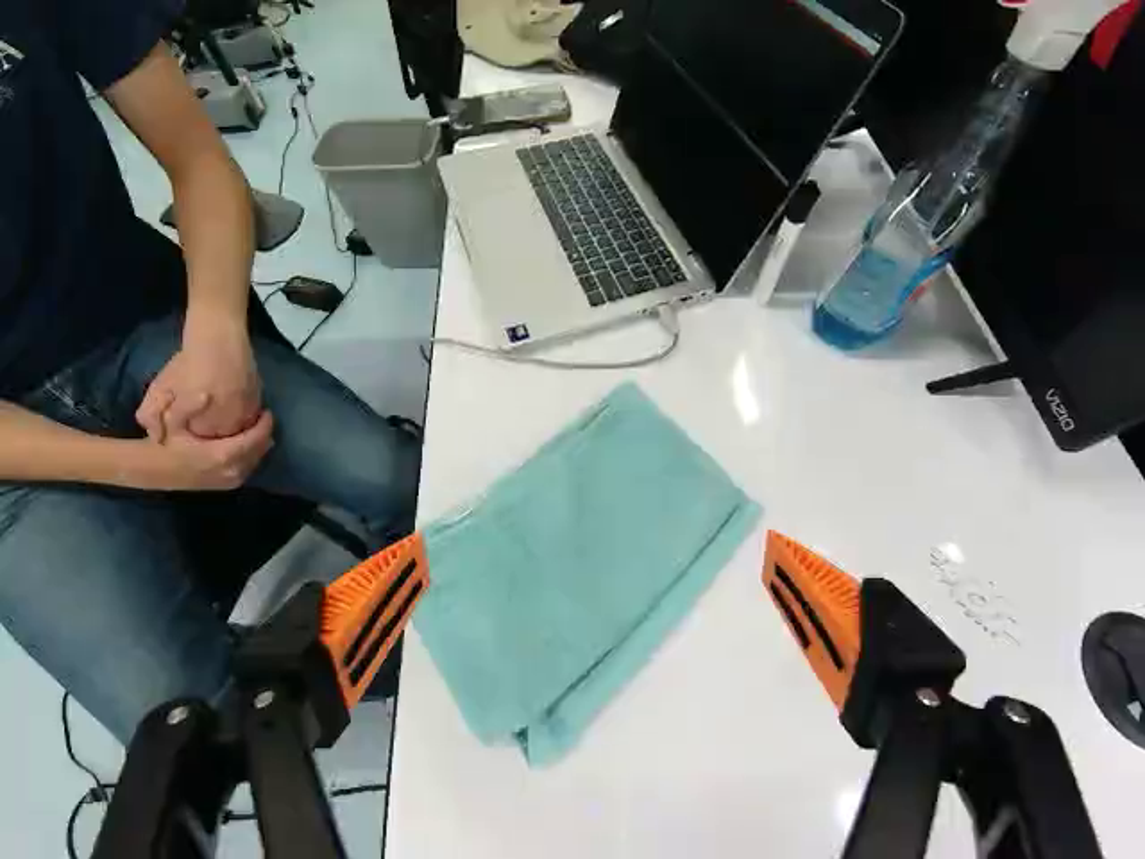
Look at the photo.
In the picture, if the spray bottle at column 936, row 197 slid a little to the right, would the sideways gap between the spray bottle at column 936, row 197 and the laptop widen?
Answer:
yes
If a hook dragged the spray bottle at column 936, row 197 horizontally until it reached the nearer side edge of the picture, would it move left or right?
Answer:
right
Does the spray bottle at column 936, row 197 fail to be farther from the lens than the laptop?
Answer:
yes
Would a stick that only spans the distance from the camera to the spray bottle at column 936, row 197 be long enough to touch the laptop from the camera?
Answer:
no
